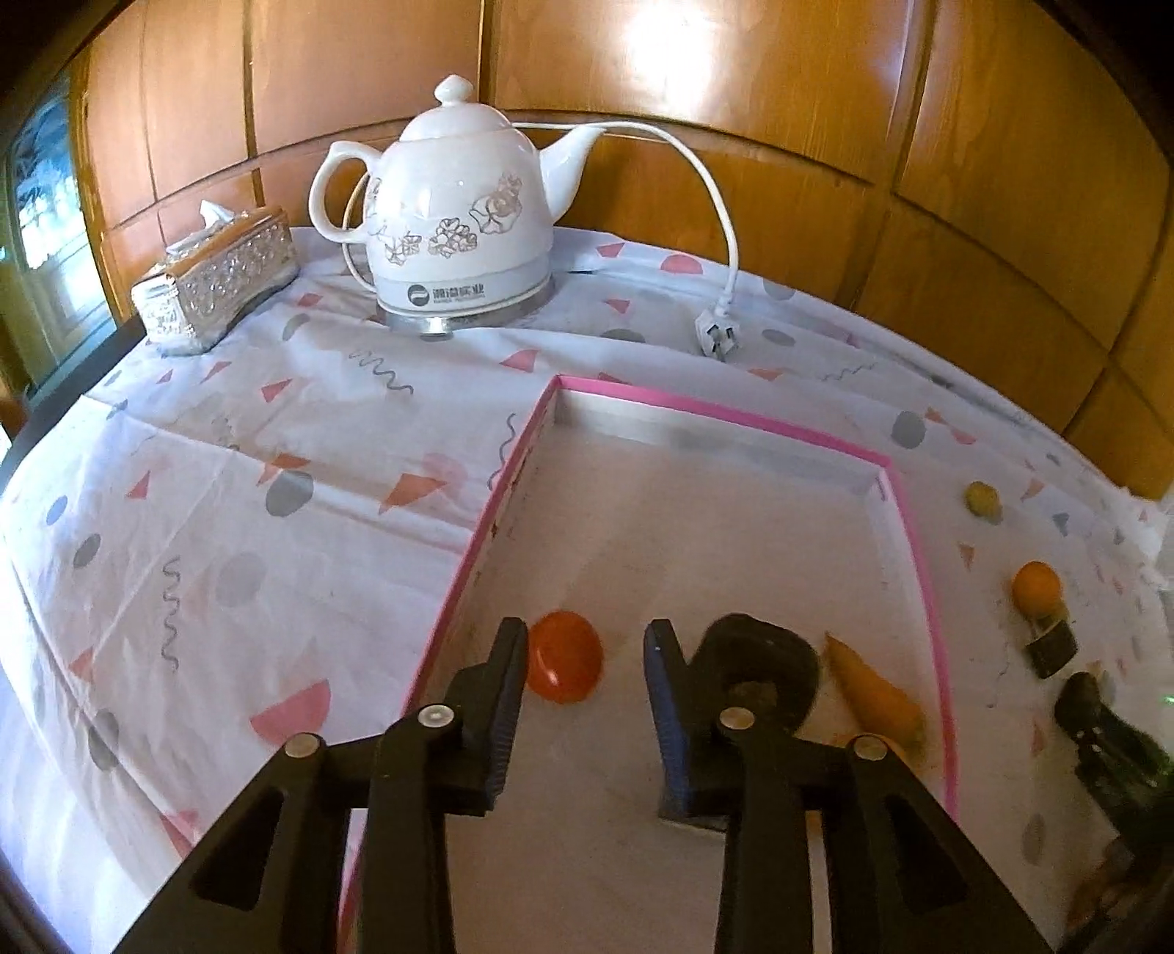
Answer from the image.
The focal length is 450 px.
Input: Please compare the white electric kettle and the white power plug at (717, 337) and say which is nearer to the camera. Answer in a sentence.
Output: Of the white electric kettle and the white power plug at (717, 337), the lower depth value goes to the white electric kettle.
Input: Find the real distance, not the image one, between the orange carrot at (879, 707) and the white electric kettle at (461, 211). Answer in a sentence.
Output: The segment joining the orange carrot at (879, 707) and the white electric kettle at (461, 211) has a length of 341 millimeters.
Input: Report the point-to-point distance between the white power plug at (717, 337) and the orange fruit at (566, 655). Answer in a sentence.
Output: The white power plug at (717, 337) and the orange fruit at (566, 655) are 258 millimeters apart.
